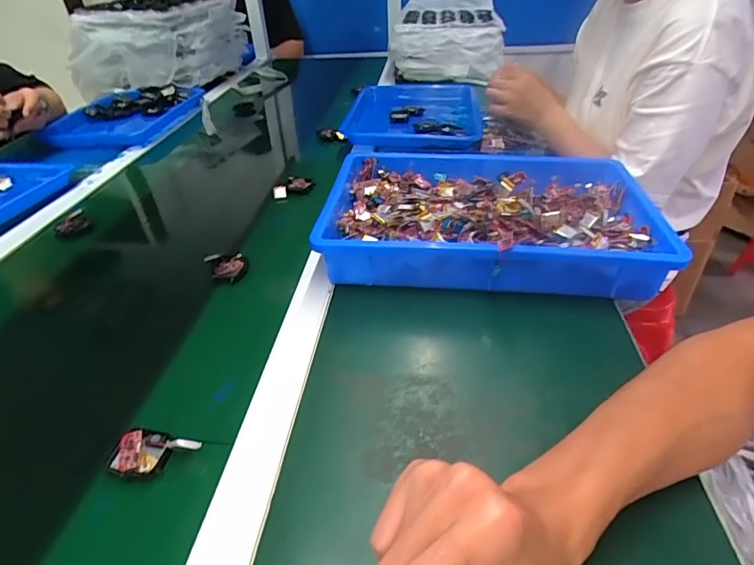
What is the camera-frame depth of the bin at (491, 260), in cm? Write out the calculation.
Edge pixels: (310, 231), (691, 253)
Real size across the view ≈ 46.7 cm
Size in the image = √((691 − 310)² + (253 − 231)²) = 382 px
Focal length ≈ 460 px
Distance from the camera = focal length × real size ÷ size in the image = 460 × 46.7 ÷ 382 = 56.2 cm
